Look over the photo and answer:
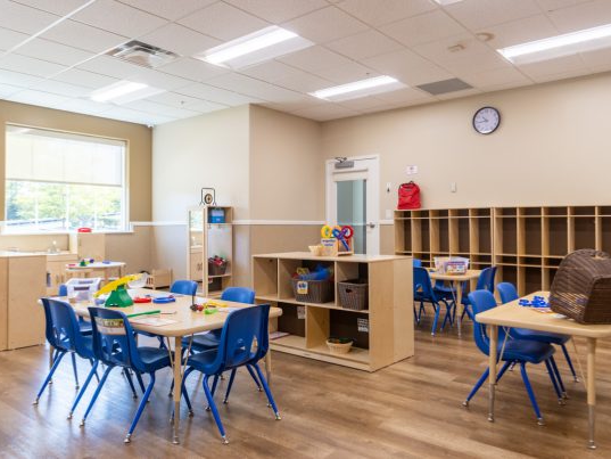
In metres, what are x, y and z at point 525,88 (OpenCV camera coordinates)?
(3.10, -1.99, 6.88)

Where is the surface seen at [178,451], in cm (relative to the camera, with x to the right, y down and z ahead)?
(-72, 126, 281)

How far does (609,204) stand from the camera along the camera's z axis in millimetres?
6104

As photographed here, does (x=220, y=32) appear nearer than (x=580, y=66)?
Yes

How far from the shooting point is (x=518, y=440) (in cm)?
287

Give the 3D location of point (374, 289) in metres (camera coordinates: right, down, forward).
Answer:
(0.60, 0.52, 4.24)

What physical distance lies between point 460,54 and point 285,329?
12.1ft

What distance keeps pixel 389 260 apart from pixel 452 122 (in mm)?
4014

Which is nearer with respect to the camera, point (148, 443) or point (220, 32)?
point (148, 443)

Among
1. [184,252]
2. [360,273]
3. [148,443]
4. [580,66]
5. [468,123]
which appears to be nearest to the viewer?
[148,443]

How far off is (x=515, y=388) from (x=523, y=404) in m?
0.33

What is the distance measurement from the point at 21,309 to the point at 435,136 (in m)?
6.11

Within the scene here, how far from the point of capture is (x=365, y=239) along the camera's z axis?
8.57 m

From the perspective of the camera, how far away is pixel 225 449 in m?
2.84

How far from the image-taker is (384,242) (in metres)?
8.29

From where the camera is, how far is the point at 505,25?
15.8 ft

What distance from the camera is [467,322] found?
244 inches

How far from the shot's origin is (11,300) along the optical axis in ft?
17.1

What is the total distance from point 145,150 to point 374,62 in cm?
529

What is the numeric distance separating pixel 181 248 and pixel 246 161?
2229 mm

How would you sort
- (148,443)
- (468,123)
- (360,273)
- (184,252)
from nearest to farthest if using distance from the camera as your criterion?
(148,443) → (360,273) → (468,123) → (184,252)

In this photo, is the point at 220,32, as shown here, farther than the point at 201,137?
No

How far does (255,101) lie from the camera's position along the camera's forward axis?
25.1 feet
